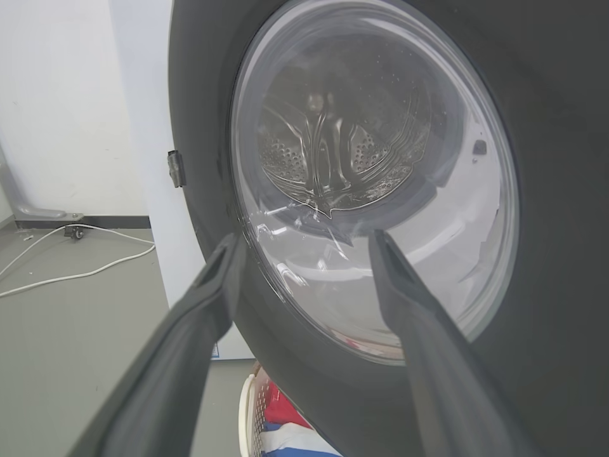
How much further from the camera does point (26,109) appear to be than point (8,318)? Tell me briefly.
14.4 cm, approximately.
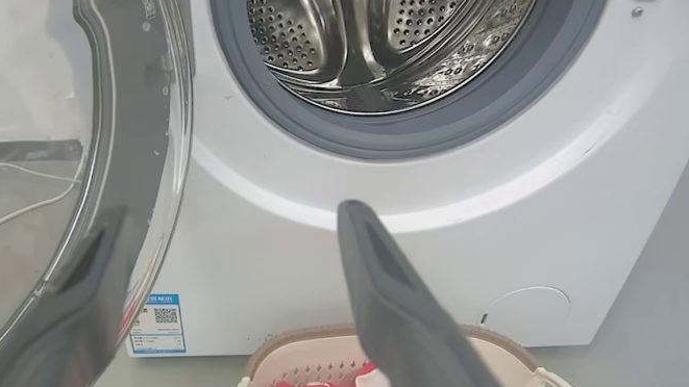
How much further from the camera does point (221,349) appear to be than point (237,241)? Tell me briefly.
9.7 cm, approximately.
